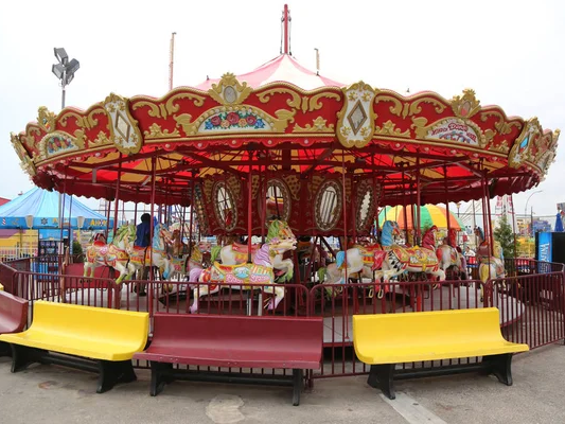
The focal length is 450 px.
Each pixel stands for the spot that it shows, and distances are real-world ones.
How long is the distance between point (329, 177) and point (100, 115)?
3.73 m

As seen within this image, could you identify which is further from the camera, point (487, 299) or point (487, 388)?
point (487, 299)

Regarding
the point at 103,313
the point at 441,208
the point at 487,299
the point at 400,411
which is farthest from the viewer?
the point at 441,208

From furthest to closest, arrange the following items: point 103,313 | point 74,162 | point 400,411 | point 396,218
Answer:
1. point 396,218
2. point 74,162
3. point 103,313
4. point 400,411

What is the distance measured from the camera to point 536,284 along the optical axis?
6.30m

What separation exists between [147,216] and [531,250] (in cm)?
2200

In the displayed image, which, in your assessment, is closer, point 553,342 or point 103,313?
point 103,313

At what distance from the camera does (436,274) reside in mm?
7361

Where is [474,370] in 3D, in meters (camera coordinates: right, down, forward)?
(2.00, 1.66, 4.74)

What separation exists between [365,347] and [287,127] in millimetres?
2477

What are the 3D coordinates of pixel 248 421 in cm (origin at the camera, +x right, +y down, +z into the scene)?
(-28, 174, 371)

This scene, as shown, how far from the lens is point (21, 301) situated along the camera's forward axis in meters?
5.23

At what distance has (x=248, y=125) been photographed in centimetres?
504

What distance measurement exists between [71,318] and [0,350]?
51.3 inches

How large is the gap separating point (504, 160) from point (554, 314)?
7.48ft

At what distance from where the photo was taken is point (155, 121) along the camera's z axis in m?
5.23

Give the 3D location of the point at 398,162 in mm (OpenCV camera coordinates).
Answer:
(2584, -1106, 10098)

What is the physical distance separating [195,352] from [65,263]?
5.35 metres

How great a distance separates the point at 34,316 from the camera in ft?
16.9

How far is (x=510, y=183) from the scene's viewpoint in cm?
976

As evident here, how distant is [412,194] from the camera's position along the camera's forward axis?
40.4 ft

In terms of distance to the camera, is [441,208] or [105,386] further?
[441,208]

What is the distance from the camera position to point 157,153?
6.05m
